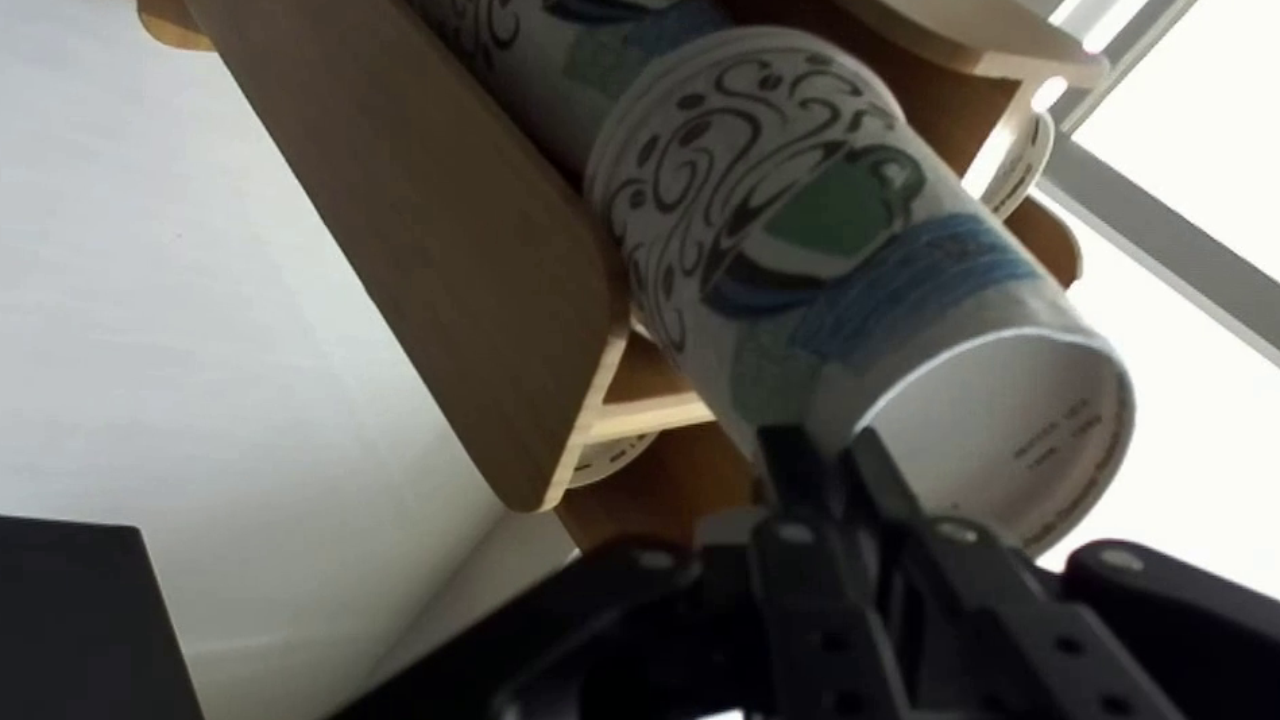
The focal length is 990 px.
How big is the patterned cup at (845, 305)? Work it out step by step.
True size: about 13.1 cm
Edges: (645, 73), (1052, 543)
Size in pixels = sqrt((1052 - 645)^2 + (543 - 73)^2) = 622 px
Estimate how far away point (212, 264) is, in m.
0.705
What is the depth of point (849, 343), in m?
0.170
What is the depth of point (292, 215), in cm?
71.2
